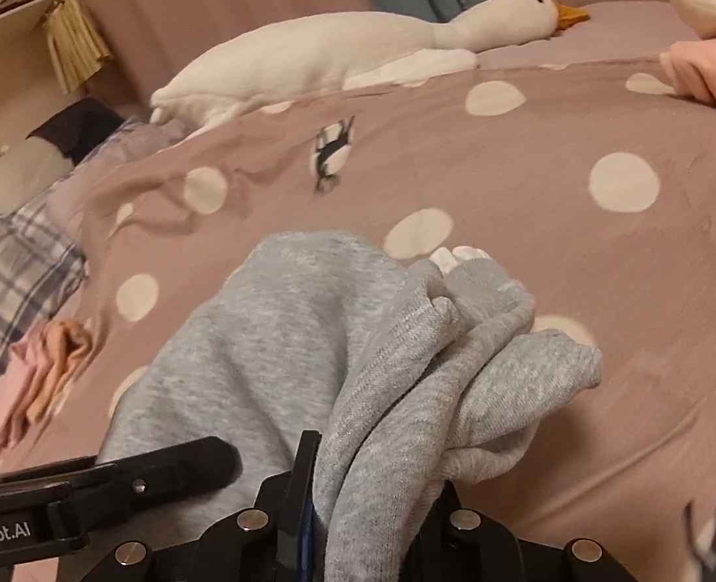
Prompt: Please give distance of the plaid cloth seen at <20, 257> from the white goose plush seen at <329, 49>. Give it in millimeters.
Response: 821 millimeters.

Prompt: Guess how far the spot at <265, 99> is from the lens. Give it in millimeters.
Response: 581 millimeters.

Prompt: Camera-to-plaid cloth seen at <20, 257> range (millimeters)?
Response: 719 millimeters.

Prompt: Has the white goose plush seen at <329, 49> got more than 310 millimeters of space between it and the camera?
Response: Yes.

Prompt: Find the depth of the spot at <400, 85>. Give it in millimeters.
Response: 485 millimeters.

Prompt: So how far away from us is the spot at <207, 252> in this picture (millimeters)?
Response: 519 millimeters.

